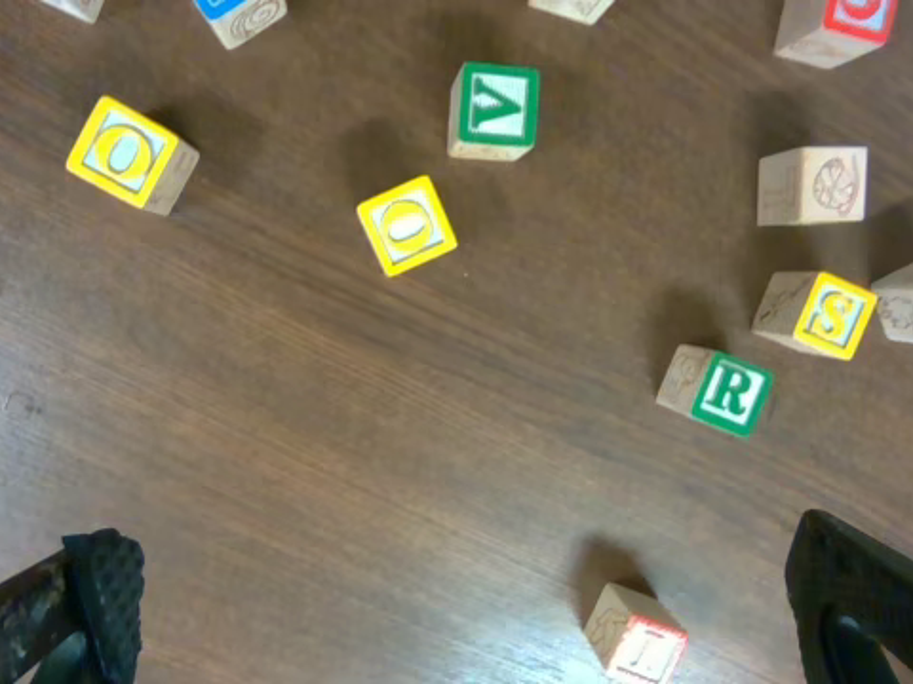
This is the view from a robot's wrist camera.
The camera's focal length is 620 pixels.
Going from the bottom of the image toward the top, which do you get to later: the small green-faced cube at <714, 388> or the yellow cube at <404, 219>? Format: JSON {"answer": "the yellow cube"}
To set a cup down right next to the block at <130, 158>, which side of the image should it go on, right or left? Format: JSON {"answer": "left"}
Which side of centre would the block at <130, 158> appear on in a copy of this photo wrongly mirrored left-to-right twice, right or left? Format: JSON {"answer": "left"}
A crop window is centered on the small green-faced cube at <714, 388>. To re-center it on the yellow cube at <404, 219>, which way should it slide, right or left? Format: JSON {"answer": "left"}
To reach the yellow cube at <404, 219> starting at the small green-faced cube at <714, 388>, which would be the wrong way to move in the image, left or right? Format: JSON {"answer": "right"}
